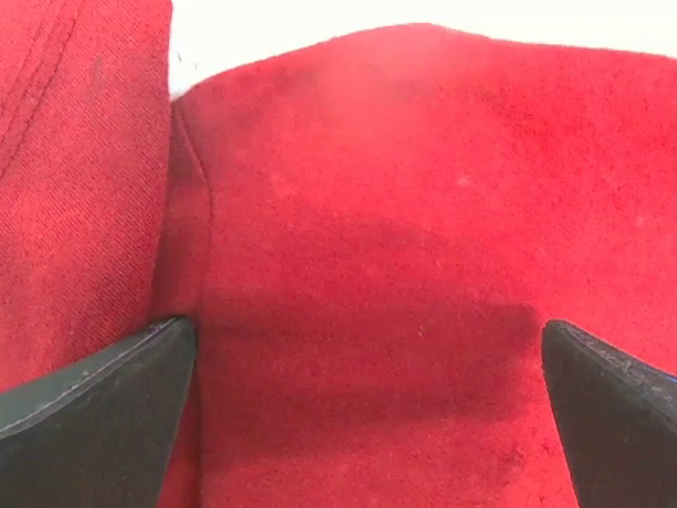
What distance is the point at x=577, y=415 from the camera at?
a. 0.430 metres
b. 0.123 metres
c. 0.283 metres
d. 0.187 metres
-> b. 0.123 metres
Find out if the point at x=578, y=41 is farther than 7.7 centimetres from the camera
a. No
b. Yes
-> b. Yes
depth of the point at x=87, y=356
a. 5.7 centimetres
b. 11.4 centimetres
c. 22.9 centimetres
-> b. 11.4 centimetres
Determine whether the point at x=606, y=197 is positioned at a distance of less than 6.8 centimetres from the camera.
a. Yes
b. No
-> b. No
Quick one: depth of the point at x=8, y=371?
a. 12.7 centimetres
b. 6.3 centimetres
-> a. 12.7 centimetres
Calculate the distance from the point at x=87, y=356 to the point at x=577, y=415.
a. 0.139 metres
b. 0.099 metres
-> b. 0.099 metres
